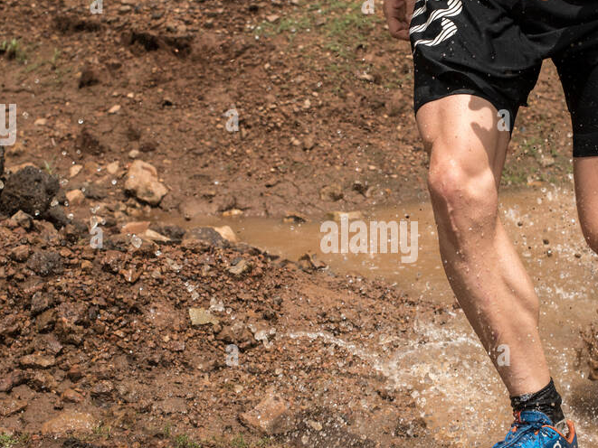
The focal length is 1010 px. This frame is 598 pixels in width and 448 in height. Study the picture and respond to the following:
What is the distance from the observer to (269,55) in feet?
22.5

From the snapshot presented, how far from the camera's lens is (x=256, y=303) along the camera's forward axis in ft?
13.4

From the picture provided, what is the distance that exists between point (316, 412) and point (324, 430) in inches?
4.5

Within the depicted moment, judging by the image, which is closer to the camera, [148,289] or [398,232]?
[148,289]

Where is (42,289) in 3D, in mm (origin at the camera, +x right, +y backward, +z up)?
(-949, -3808, -245)

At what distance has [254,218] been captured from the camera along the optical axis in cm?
570

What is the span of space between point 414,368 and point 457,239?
1171mm

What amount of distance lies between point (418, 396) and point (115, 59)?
412 cm

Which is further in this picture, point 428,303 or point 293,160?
point 293,160

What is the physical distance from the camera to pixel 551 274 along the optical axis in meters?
4.70

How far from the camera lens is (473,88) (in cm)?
280

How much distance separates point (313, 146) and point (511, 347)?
3517mm

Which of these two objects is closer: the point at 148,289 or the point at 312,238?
the point at 148,289

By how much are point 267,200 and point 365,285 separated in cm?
142

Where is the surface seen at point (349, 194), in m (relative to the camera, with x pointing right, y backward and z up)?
(0.30, -5.92, 0.17)

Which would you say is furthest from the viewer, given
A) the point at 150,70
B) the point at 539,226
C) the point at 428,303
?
the point at 150,70

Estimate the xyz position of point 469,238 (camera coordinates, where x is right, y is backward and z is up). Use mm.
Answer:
(472, -2781, -41)

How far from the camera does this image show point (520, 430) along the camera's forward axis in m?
2.83

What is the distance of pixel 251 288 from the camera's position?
4168 millimetres

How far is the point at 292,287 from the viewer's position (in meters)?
4.32

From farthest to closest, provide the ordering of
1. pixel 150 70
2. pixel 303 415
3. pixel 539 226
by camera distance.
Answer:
pixel 150 70
pixel 539 226
pixel 303 415

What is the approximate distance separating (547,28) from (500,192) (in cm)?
306

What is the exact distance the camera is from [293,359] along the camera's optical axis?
12.4ft
